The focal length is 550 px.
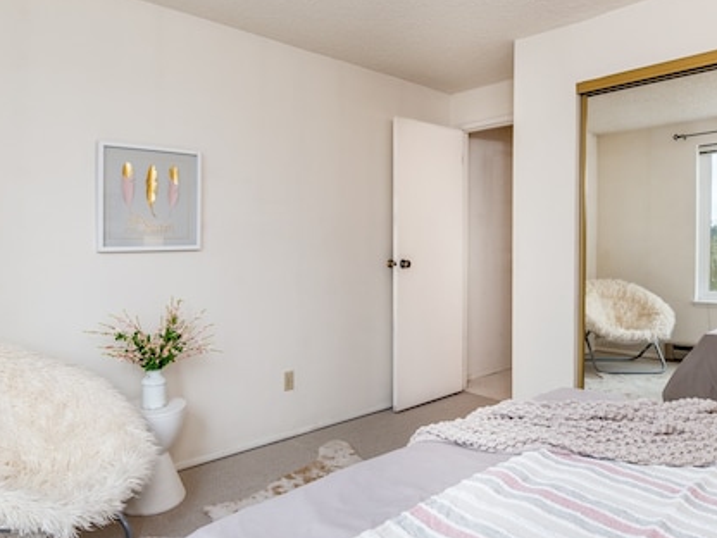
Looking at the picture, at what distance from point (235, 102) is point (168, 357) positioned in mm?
1506

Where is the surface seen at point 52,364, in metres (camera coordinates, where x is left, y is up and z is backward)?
(1.26, -0.39, -2.16)

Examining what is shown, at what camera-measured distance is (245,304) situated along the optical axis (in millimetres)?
3180

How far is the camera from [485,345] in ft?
16.8

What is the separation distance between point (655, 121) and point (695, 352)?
3.93 ft

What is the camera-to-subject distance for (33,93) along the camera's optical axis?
236cm

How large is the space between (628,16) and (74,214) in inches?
117

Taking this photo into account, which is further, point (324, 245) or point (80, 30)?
point (324, 245)

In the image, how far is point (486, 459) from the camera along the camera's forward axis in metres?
1.42

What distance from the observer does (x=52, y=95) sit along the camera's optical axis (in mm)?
2417

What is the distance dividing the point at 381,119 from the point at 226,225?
1511 mm

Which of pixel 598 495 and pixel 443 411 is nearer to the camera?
pixel 598 495

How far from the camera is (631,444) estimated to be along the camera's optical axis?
4.83 ft

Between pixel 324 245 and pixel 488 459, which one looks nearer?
pixel 488 459

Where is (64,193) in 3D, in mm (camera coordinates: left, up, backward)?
(1373, 350, -2460)

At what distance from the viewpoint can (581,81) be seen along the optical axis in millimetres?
3119

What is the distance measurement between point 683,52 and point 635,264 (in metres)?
1.07

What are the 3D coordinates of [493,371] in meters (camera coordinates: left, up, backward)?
(-1.25, -0.96, -5.21)

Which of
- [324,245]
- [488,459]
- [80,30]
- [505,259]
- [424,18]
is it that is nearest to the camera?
[488,459]

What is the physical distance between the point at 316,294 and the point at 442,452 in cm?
216

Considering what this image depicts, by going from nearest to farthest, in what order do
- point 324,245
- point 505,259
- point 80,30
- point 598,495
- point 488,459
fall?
point 598,495 → point 488,459 → point 80,30 → point 324,245 → point 505,259

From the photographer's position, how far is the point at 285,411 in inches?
133

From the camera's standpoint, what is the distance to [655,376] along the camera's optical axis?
292 centimetres
